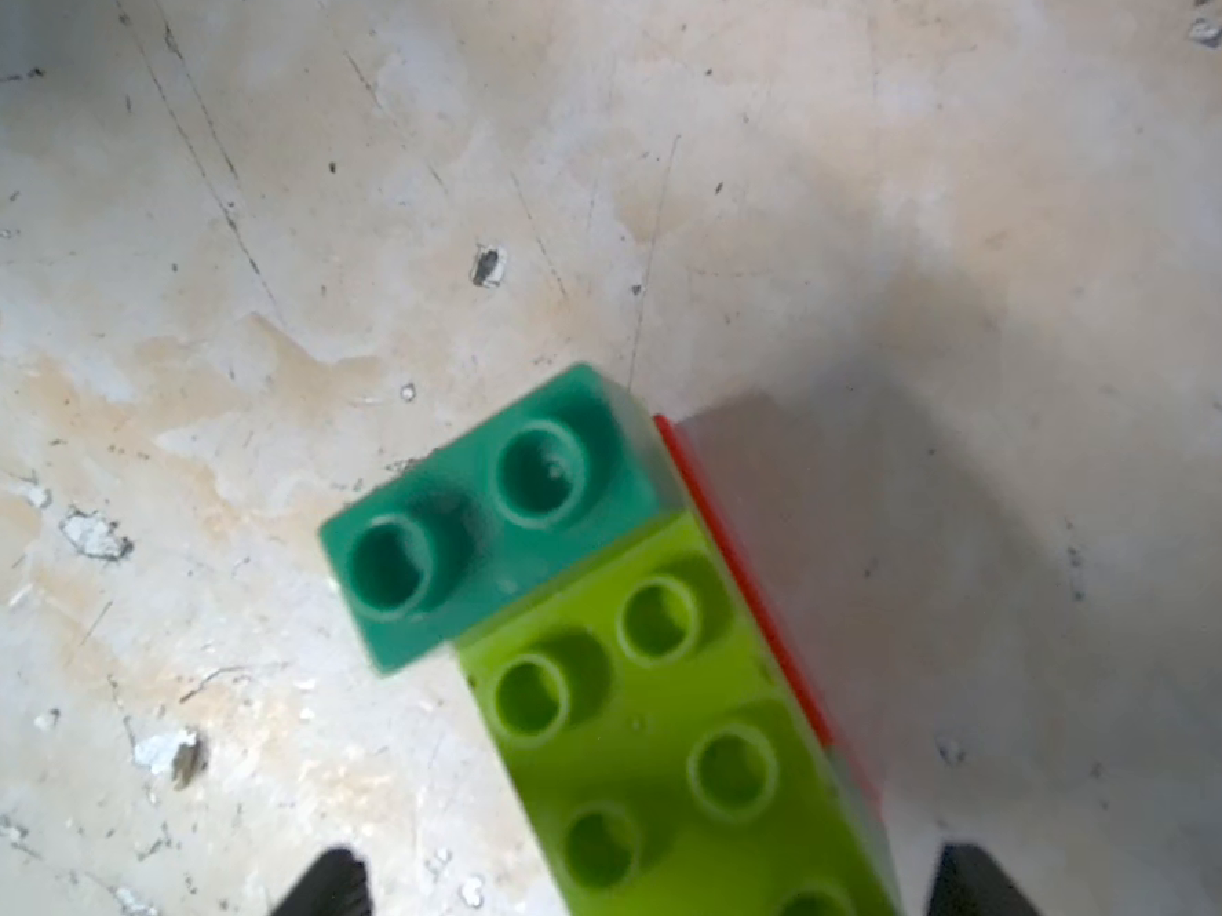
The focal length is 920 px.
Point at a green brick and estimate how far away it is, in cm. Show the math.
Location: (723, 878)
Endpoints: (552, 867), (808, 728)
Span in the image = sqrt((808 - 552)^2 + (867 - 728)^2) = 291 px
True span ≈ 2.9 cm
Depth = focal length * true span / span in the image = 920 * 2.9 / 291 = 9.2 cm
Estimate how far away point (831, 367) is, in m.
0.15
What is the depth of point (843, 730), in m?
0.14
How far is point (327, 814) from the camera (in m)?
0.15
